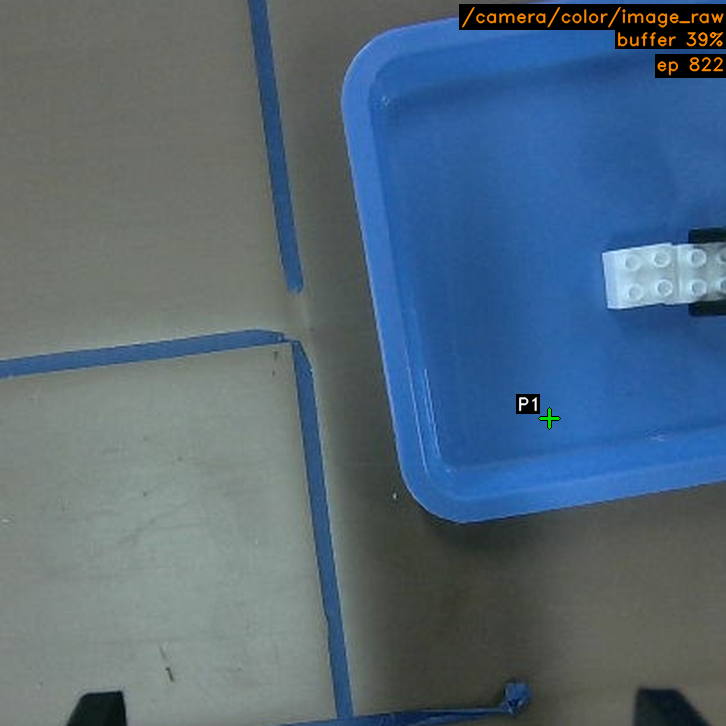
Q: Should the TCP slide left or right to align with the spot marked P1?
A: Right.
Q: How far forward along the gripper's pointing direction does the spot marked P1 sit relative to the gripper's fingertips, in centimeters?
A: 32.3cm.
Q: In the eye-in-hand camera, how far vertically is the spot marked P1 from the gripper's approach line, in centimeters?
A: Up by 1.3cm.
